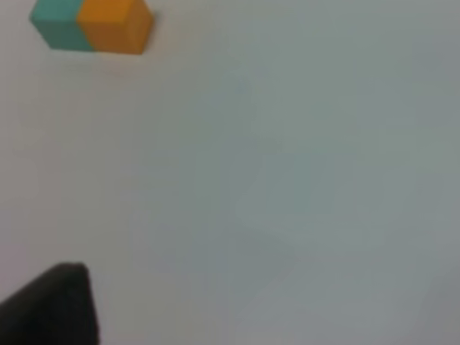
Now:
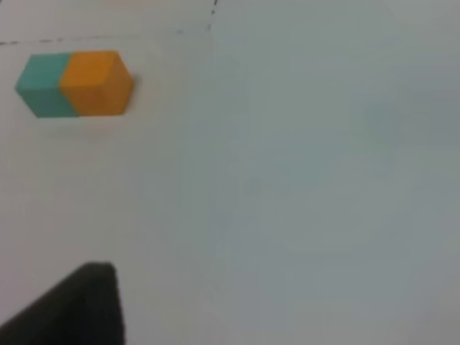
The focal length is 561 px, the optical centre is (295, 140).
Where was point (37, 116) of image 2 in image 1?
[51, 48]
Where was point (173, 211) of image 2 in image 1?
[188, 164]
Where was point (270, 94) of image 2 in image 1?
[296, 47]
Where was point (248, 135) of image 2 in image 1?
[270, 89]
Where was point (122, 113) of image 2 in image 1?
[141, 52]
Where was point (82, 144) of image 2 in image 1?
[97, 83]
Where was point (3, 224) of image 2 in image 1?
[13, 160]
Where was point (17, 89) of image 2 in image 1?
[31, 18]
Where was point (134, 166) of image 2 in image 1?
[150, 112]
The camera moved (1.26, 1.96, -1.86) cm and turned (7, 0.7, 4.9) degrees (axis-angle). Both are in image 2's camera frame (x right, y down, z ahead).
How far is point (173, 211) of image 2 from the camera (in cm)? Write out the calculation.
In image 1: (188, 164)
Lens distortion: small
With the camera's turn undone = (188, 164) rotated by (-7, -0.7, -4.9) degrees = (185, 243)
Parallax in y = 243 − 211 = 32 px
Pixels from centre = 243 − 140 = 103 px
Depth = (focal length × move down − pixels from centre × move ahead) / parallax = (561 × 1.96 − 103 × (-1.86)) / 32 = (1099.56 − (-191.58)) / 32 = 1291.14 / 32 = 40.3 cm
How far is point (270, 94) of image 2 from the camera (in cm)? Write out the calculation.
In image 1: (296, 47)
Lens distortion: small
With the camera's turn undone = (296, 47) rotated by (-7, -0.7, -4.9) degrees = (284, 117)
Parallax in y = 117 − 94 = 23 px
Pixels from centre = 117 − 140 = -23 px
Depth = (focal length × move down − pixels from centre × move ahead) / parallax = (561 × 1.96 − (-23) × (-1.86)) / 23 = (1099.56 − 42.78) / 23 = 1056.78 / 23 = 45.9 cm
